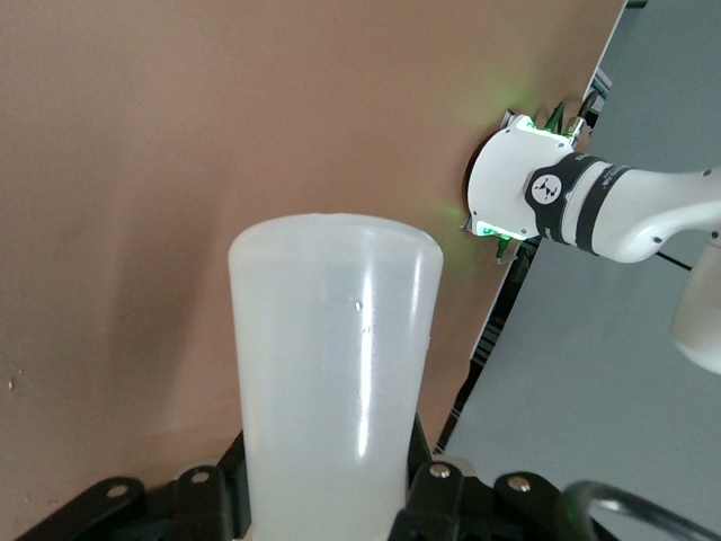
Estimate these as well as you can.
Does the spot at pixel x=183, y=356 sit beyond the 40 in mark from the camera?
no
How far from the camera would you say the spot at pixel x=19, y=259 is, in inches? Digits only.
12.7
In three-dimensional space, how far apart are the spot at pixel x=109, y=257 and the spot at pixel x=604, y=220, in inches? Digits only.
20.2
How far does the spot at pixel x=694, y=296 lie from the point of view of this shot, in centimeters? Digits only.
44.7
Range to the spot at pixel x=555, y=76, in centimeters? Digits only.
66.4
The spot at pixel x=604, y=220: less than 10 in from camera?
no
